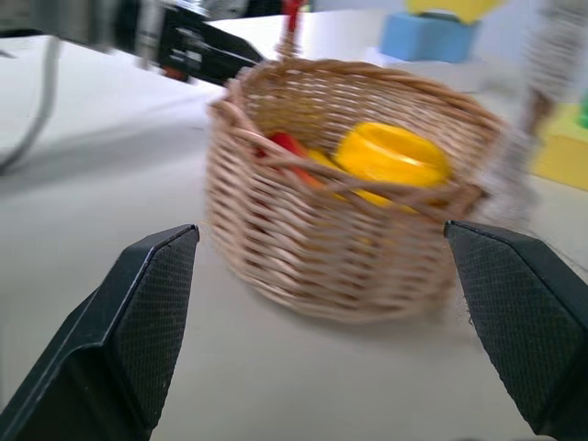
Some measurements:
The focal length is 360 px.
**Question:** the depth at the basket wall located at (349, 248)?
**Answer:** 17.1 centimeters

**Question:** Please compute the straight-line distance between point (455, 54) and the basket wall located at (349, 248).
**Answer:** 46.1 centimeters

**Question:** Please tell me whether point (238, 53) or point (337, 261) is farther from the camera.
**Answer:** Point (238, 53)

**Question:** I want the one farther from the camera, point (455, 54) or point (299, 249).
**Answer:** Point (455, 54)

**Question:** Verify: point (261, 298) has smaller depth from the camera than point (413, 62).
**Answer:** Yes

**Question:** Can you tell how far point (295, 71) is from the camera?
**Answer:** 27.1 centimeters

